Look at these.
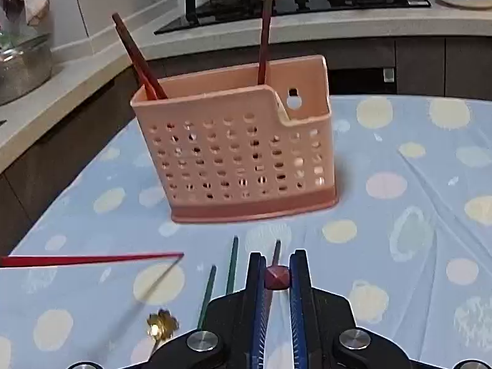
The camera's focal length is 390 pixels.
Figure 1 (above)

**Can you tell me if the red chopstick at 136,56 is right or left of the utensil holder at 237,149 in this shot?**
Left

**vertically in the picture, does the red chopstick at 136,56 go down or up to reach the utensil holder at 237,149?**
Down

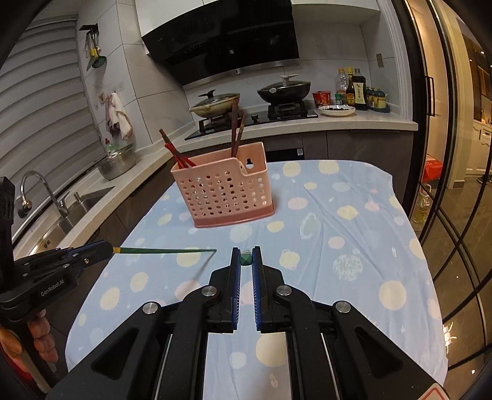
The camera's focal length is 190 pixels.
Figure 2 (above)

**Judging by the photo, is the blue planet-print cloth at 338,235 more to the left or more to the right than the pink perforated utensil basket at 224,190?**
Right

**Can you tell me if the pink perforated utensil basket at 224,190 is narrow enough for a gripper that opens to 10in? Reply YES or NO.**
YES

